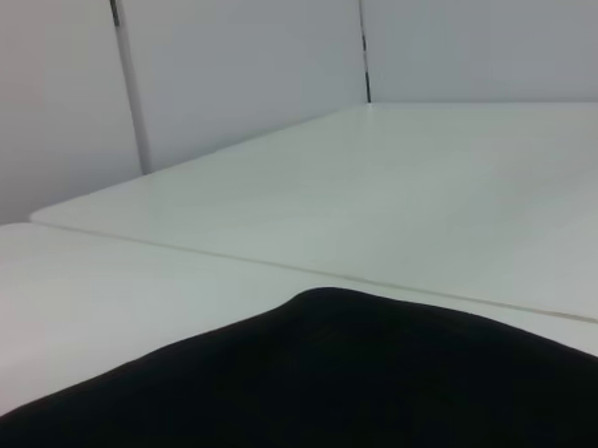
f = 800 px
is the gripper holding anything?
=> Nothing visible in its grip
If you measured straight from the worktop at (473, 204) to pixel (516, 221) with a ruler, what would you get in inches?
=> 2.4 in.
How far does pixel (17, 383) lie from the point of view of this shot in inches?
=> 17.1 in.
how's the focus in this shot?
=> A bit soft, low detail
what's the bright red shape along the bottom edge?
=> It's black, not red
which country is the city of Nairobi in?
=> Nairobi is in Kenya.
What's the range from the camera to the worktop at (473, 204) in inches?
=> 25.8 in.
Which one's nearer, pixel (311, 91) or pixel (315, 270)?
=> Pixel (315, 270).
